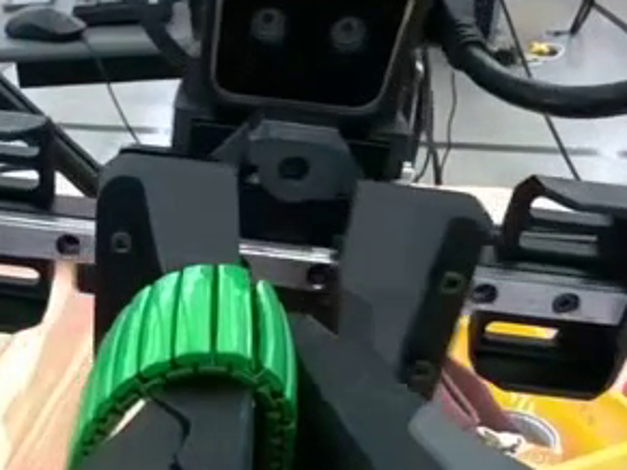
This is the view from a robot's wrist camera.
In this image, the depth of the ribbed green strap @ column 171, row 346 is roughly eight centimetres.
Between pixel column 507, row 408 and pixel column 22, row 35, the more distant from the lens is pixel column 22, row 35.
Looking through the camera, pixel column 223, row 352 is about eight centimetres away.
Along the camera's viewing axis, pixel column 403, row 354 is fifteen centimetres out.
Pixel column 294, row 57 has a depth from the camera of seventeen centimetres.
